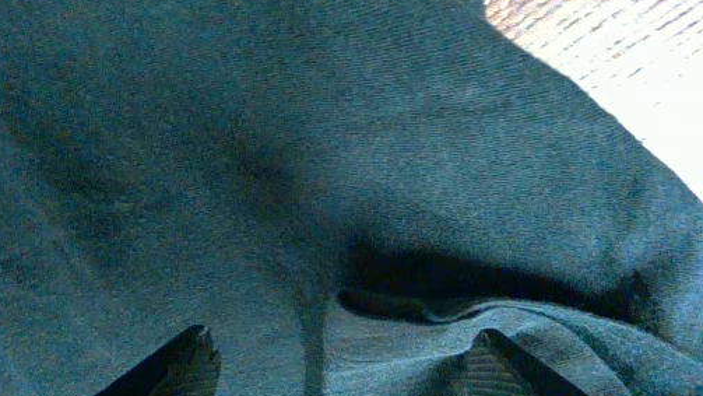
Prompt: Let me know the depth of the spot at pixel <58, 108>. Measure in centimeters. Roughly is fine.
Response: 10

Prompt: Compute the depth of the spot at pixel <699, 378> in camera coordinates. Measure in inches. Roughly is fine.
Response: 5

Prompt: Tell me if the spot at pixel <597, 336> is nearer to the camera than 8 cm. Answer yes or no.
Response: No

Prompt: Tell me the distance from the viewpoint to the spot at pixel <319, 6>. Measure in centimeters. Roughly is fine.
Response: 9

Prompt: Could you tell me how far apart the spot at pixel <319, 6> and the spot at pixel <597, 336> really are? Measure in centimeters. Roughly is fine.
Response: 10

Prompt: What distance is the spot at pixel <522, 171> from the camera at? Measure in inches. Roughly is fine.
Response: 4

